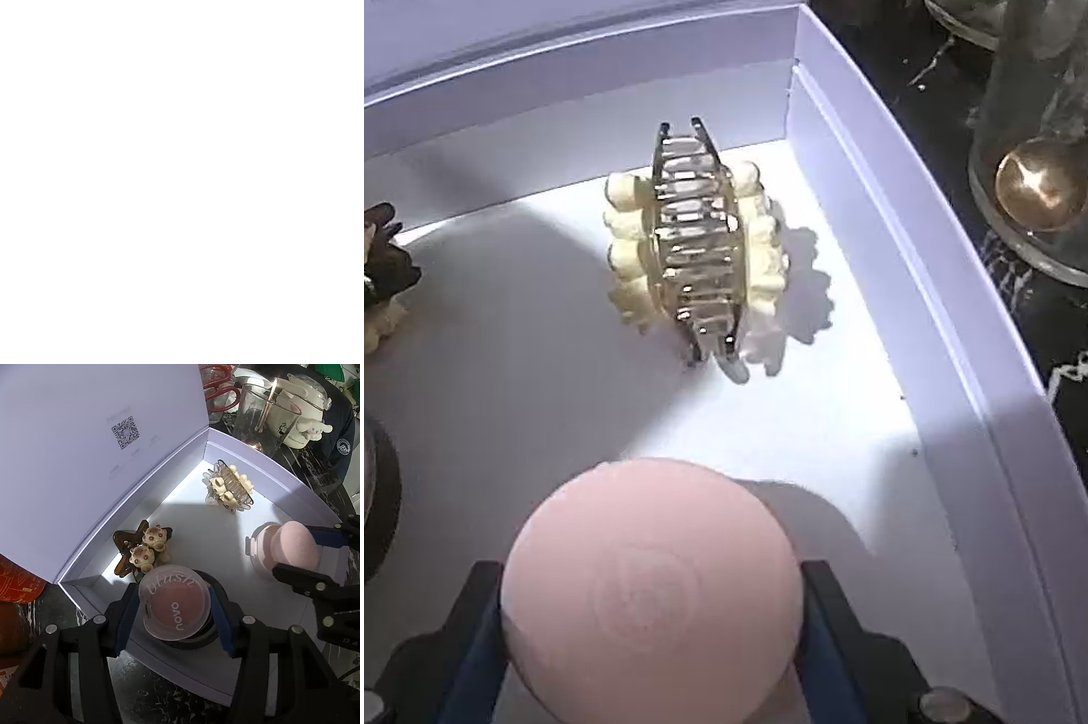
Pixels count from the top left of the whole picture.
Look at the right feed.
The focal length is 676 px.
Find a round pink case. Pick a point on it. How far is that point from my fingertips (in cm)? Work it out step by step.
Where the fingertips would meet: at (652, 585), depth: about 12.9 cm
Round pink case: at (648, 608), depth: about 10.3 cm
Forward = object depth - fingertip depth = 10.3 - 12.9 = -2.6 cm
Right of the fingertips: about -0.1 cm
Down from the fingertips: about -0.4 cm
Straight-line distance = sqrt(forward^2 + right^2 + down^2) = sqrt((-2.6)^2 + (-0.1)^2 + (-0.4)^2) = 2.6 cm
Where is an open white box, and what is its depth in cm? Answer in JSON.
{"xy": [939, 254], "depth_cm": 13.8}
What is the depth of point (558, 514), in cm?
11.0
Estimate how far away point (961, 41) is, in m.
0.239
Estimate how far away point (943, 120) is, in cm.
21.9
